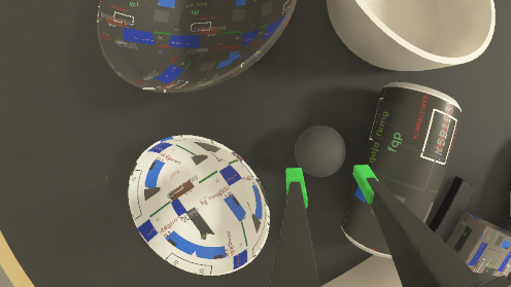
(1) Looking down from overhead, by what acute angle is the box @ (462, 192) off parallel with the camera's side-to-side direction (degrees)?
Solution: 67
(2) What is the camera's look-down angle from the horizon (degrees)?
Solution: 79
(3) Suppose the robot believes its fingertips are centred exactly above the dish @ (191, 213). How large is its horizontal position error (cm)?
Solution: 10.7
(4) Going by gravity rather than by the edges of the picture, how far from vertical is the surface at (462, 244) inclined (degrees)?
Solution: 0
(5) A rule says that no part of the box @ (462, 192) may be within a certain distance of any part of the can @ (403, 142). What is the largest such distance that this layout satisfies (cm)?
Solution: 4.6
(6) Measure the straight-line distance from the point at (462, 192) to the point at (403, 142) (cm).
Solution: 12.5
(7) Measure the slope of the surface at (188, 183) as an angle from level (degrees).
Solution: 0
